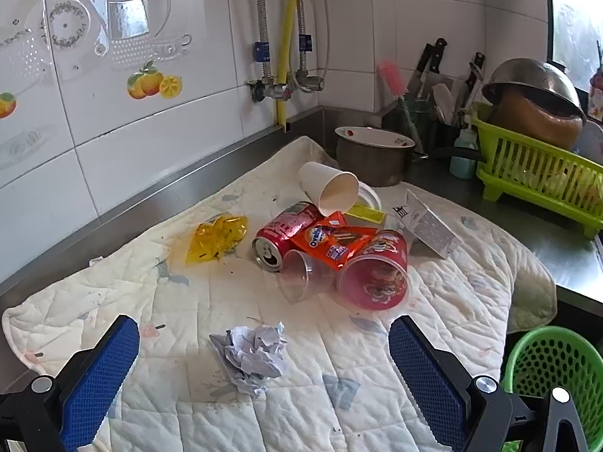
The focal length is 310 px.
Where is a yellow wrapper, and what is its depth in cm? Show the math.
Location: (216, 238)
Edges: (187, 250), (247, 225)
Size in the image = √((247 − 187)² + (250 − 225)²) = 65 px
Physical size ≈ 10.5 cm
Distance = focal length × physical size ÷ size in the image = 310 × 10.5 ÷ 65 = 50.1 cm
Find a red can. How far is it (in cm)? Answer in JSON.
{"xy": [284, 233], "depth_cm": 41.7}
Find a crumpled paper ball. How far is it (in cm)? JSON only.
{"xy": [251, 357], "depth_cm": 27.9}
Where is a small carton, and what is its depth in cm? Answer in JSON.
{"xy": [428, 223], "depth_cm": 38.4}
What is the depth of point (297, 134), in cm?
71.9
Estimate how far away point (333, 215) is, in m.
0.444
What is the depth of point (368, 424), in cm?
25.1
